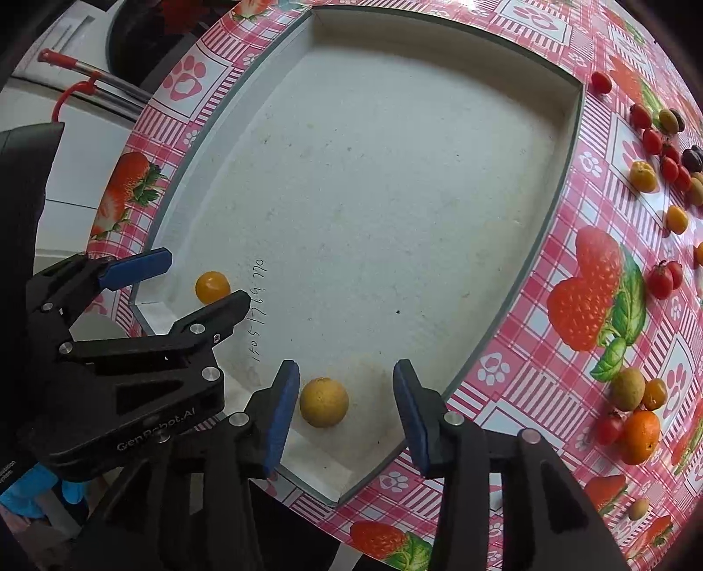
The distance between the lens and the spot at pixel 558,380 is 11 centimetres.
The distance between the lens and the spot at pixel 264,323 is 16 centimetres.
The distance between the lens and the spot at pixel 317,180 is 15 centimetres.
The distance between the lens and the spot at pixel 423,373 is 13 centimetres.
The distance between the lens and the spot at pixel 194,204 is 17 centimetres.
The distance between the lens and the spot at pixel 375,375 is 14 centimetres.
